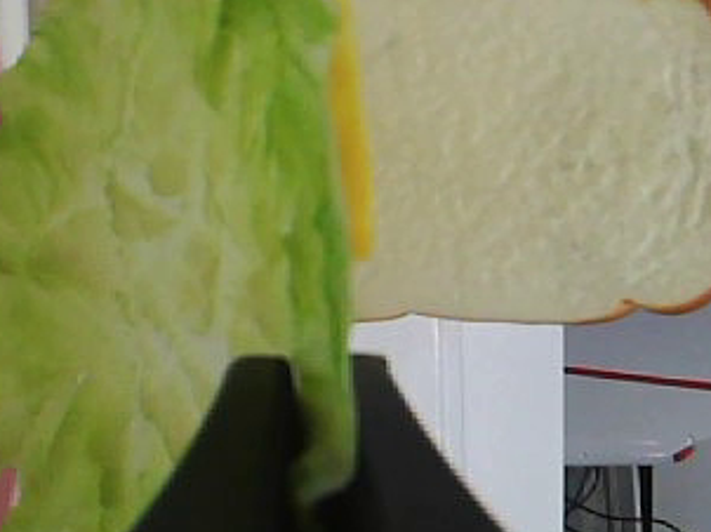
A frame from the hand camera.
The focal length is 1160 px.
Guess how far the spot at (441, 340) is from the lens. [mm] 477
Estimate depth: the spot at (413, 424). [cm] 10.3
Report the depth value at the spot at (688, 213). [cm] 31.0
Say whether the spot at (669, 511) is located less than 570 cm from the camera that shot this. Yep
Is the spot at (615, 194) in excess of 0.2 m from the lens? Yep
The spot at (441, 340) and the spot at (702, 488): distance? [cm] 232.8
